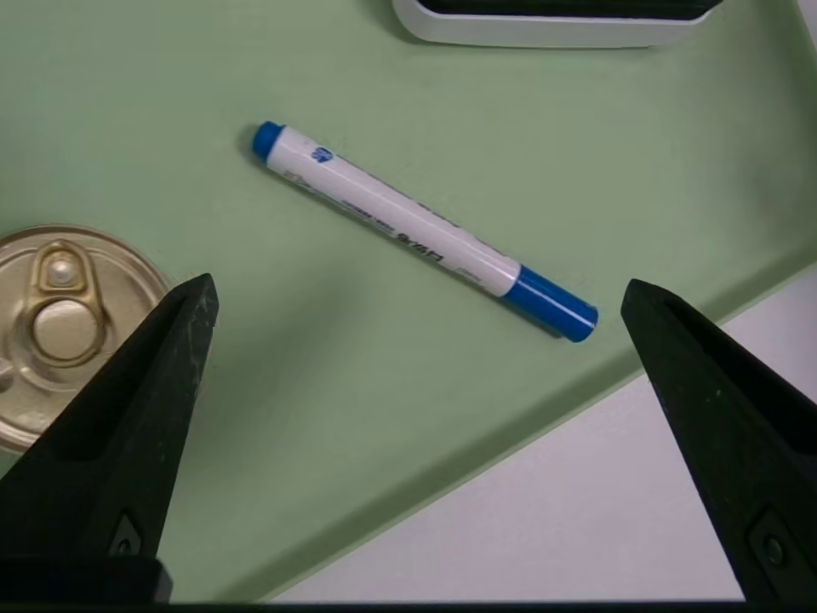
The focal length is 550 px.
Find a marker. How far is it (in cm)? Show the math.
Location: (410, 226)
Edge pixels: (255, 134), (593, 329)
Size in pixels = √((593 − 255)² + (329 − 134)²) = 390 px
Actual size ≈ 14.4 cm
Depth = focal length × actual size ÷ size in pixels = 550 × 14.4 ÷ 390 = 20.3 cm
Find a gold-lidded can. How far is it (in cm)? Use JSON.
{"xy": [48, 333], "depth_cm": 15.6}
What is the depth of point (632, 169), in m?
0.232
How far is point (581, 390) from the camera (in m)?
0.227
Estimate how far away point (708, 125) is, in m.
0.240
